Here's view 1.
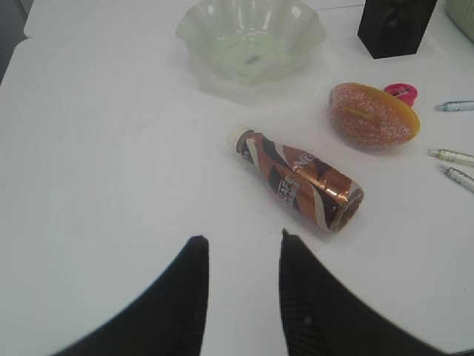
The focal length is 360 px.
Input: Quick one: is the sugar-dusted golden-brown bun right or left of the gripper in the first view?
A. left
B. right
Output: B
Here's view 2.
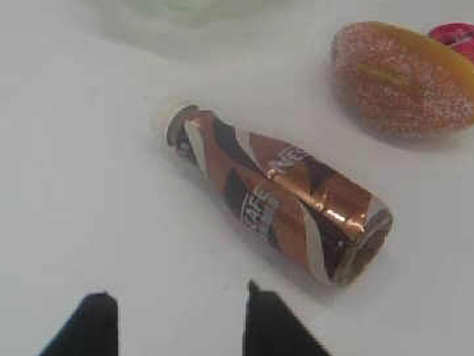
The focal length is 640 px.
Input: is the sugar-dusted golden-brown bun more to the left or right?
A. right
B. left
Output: A
